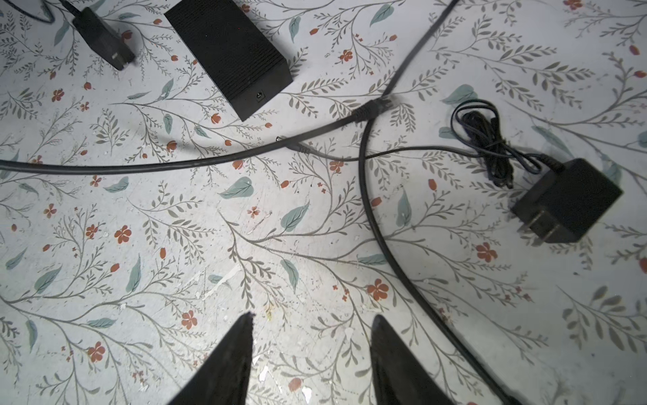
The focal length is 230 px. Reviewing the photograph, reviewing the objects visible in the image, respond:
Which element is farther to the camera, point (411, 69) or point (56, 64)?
point (56, 64)

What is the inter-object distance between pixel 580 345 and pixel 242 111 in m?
0.320

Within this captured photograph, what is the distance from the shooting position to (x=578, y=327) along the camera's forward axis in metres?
0.163

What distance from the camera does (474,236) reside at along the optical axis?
18.5cm

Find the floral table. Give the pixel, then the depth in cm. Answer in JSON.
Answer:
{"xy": [140, 210], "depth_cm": 22.6}

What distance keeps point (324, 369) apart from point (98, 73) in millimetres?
388

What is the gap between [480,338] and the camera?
16.9 cm

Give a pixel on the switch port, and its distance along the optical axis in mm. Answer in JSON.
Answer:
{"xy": [258, 95], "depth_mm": 224}

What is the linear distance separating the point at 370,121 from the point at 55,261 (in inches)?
13.16

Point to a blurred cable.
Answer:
(175, 163)

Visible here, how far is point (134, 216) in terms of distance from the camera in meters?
0.225

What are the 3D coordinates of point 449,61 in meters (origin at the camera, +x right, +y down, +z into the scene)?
(0.135, -0.124, 0.221)

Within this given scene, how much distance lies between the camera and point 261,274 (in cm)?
19.8

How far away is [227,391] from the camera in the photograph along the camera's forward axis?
0.208 feet

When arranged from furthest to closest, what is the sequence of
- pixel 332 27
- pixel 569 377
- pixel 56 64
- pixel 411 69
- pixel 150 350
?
pixel 56 64 → pixel 332 27 → pixel 411 69 → pixel 150 350 → pixel 569 377

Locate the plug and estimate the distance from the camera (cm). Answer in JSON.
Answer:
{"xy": [280, 139], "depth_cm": 21.6}

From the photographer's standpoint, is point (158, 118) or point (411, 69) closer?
point (411, 69)

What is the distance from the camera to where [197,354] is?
190mm

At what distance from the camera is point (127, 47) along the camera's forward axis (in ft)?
0.875

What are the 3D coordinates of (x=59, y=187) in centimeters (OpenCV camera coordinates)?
(-27.1, -1.0, 24.3)

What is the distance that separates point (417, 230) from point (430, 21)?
204mm
